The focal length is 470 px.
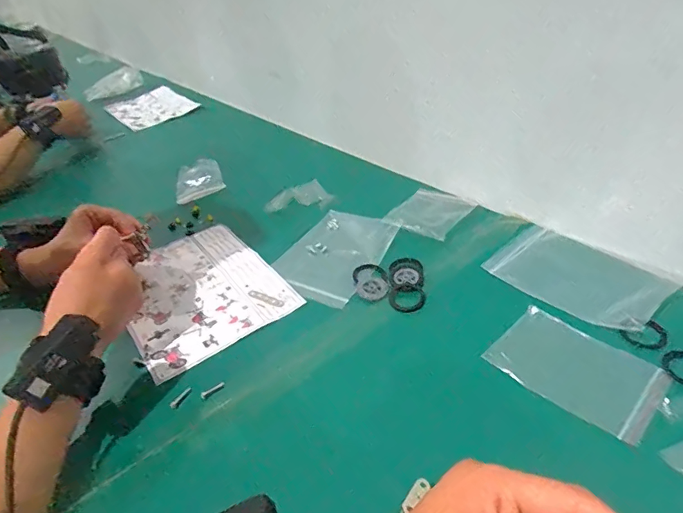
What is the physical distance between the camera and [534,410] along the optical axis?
1.254ft

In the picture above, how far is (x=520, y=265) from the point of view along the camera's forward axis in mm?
515

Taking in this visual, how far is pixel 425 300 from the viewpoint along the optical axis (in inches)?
19.56

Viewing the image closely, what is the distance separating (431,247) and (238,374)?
0.869ft

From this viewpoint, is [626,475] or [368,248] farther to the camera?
[368,248]

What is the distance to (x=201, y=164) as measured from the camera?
79.7cm

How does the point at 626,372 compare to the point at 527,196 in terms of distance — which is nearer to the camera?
the point at 626,372

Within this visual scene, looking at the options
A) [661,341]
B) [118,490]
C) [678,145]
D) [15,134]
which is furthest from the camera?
[15,134]

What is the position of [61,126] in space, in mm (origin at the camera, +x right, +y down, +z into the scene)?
(-543, -251, 904)

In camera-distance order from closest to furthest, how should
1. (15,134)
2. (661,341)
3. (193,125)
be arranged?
(661,341) < (15,134) < (193,125)

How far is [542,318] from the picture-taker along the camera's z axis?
444mm

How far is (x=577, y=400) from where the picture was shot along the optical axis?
14.85 inches

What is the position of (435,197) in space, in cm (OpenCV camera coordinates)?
(12.9, -8.1, 64.1)

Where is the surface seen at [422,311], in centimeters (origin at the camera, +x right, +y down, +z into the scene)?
(8.5, 5.8, 48.6)

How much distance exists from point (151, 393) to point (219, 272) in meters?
0.173

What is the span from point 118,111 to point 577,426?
1125 mm

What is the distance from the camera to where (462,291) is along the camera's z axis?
0.500 metres

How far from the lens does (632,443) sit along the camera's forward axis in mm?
345

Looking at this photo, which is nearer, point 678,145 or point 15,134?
point 678,145

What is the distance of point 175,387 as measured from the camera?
0.433 metres

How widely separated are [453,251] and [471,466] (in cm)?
34.9

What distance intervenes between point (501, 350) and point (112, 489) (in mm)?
341

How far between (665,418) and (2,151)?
3.322 feet
